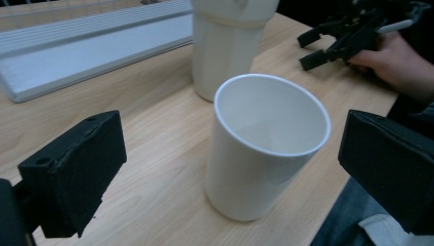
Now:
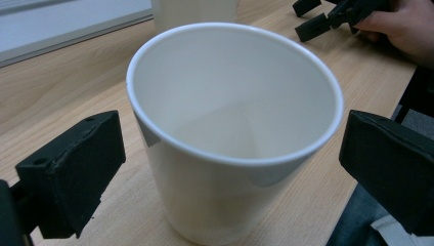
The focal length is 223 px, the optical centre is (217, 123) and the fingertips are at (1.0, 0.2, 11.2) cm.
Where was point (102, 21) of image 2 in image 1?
[145, 48]
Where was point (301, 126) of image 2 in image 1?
[306, 138]
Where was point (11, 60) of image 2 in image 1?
[78, 80]
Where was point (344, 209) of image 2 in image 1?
[335, 203]
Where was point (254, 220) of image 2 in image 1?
[270, 205]
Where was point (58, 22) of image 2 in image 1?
[111, 49]
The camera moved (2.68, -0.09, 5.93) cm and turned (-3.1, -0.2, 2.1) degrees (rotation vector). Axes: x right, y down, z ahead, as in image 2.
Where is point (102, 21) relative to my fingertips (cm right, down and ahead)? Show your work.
In image 1: (145, 48)
Lens distortion: small
With the camera's turn undone = (145, 48) rotated by (3.1, 0.2, -2.1) degrees = (141, 37)
Parallax in x = 141 - 102 = 39 px
Pixels from centre = 141 - 217 = -76 px
Depth = (focal length · move right - pixels from centre · move ahead) / parallax = (223 · 2.68 - (-76) · 5.93) / 39 = (597.64 - (-450.68)) / 39 = 1048.32 / 39 = 26.9 cm
Right of the camera ≈ -13.9 cm
Down from the camera ≈ -12.5 cm
Offset = (right, down, depth) - fingertips = (-13.9, -12.5, 26.9) - (1.0, 0.2, 11.2) = (-14.9, -12.7, 15.7) cm
Between the fingers? no
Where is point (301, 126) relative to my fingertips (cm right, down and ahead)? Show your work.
In image 1: (306, 138)
Lens distortion: small
With the camera's turn undone = (306, 138) rotated by (3.1, 0.2, -2.1) degrees = (307, 123)
Parallax in x = 307 - 301 = 6 px, too small to triangulate
Depth by eye ≈ 9.4 cm
Right of the camera = (x - centre x) · depth / focal length = (301 - 217) · 9.4 / 223 = 3.5 cm
Down from the camera = (y - centre y) · depth / focal length = (126 - 123) · 9.4 / 223 = 0.1 cm
Offset = (right, down, depth) - fingertips = (3.5, 0.1, 9.4) - (1.0, 0.2, 11.2) = (2.5, -0.1, -1.8) cm
Between the fingers? maybe
